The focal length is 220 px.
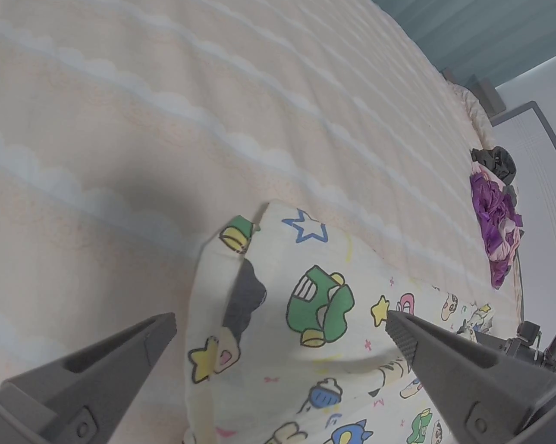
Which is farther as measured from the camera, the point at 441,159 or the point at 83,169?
the point at 441,159

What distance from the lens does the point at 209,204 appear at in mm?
124

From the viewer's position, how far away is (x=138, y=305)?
0.306ft

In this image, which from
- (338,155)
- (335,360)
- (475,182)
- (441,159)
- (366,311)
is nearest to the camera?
(335,360)

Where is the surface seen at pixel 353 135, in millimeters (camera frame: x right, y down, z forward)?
(81, -92, 219)

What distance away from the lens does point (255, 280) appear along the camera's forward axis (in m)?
0.112

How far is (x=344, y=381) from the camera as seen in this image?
0.341 ft

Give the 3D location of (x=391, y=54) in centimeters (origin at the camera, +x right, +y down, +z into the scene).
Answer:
(28.4, -41.3, 42.8)

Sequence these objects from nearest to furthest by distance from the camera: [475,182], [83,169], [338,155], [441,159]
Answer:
1. [83,169]
2. [338,155]
3. [441,159]
4. [475,182]

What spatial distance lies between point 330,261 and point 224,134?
10.6 cm

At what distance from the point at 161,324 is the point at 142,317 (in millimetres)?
24

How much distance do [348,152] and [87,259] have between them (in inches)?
8.52

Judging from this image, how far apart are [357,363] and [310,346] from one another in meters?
0.035

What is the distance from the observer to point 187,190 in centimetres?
11.9

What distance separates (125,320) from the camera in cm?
8.8

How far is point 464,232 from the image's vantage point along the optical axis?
35.0cm

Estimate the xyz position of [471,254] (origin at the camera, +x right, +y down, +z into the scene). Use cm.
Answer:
(37.8, 7.0, 35.1)

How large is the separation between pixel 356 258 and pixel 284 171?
78mm

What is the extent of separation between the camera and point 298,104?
18.5 cm

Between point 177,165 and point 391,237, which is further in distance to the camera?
point 391,237

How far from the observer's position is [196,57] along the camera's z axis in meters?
0.141

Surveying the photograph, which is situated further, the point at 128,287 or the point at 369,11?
the point at 369,11

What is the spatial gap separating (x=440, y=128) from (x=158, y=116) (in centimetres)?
60.0
